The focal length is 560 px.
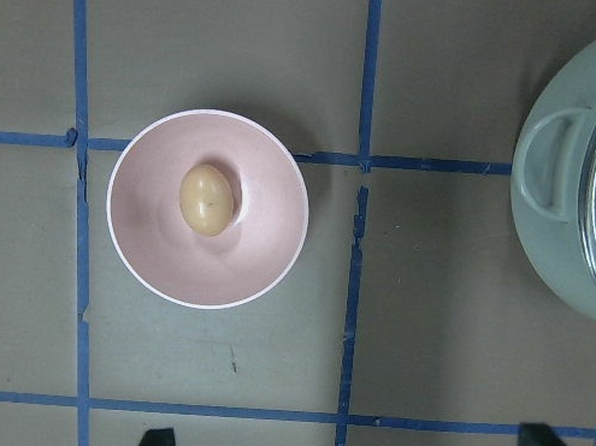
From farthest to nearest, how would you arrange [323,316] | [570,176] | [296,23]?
[323,316]
[296,23]
[570,176]

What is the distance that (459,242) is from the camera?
47.8cm

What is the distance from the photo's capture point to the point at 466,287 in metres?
0.48

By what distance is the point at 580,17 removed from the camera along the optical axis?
17.58 inches

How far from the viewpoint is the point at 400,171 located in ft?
1.54

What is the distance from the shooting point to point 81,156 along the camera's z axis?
0.47m

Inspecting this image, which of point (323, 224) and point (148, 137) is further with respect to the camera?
point (323, 224)

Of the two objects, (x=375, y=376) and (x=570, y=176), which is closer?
(x=570, y=176)

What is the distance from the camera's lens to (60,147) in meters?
0.47

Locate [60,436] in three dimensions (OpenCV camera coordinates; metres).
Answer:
(-0.221, 0.200, 0.513)

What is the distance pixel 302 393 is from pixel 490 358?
0.17 metres

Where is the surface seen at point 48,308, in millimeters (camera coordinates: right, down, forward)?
(-221, 76, 493)

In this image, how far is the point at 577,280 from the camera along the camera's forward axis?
1.225ft

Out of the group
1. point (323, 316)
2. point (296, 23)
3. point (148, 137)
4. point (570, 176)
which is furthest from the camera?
point (323, 316)

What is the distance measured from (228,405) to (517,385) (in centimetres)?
26.3

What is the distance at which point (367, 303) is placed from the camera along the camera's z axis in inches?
19.24

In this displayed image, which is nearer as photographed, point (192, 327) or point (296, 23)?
point (296, 23)

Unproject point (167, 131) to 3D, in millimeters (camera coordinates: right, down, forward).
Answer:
(-96, -68, 415)

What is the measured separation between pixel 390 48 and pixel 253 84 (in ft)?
0.38

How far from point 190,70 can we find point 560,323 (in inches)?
15.20

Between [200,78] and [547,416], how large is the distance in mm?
430

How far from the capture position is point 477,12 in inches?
17.61

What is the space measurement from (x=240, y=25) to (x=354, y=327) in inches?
10.73
